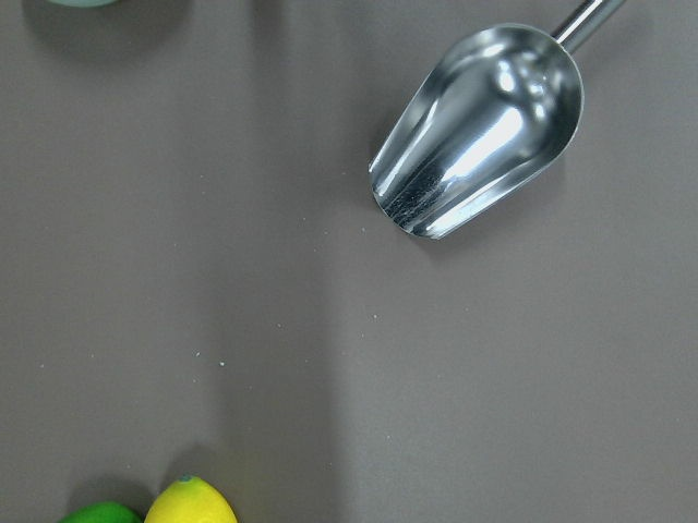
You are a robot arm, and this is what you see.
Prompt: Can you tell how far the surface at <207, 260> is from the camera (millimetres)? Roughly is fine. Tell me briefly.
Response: The camera is 370 millimeters from the surface at <207, 260>.

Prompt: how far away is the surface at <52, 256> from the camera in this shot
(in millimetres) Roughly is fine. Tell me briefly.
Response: Estimated at 381 millimeters.

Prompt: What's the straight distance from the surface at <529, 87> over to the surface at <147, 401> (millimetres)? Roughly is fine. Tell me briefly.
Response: Straight line: 346 millimeters.

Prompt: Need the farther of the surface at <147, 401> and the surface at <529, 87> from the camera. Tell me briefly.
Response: The surface at <147, 401> is the farther one.

